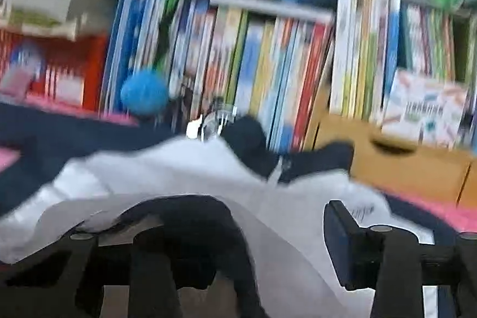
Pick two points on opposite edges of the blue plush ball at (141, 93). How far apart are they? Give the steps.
True size ~ 7.7 cm
Endpoints: (119, 93), (168, 93)
Size in the image = 168 - 119 = 49 px
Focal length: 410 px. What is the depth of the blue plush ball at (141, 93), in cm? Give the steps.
Distance from the camera = focal length * true size / size in the image = 410 * 7.7 / 49 = 64.4 cm
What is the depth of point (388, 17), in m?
0.62
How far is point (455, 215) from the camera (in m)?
0.54
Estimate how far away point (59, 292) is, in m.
0.06
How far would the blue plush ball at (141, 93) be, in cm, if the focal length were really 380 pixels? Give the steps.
Distance from the camera = focal length * true size / size in the image = 380 * 7.7 / 49 = 59.7 cm
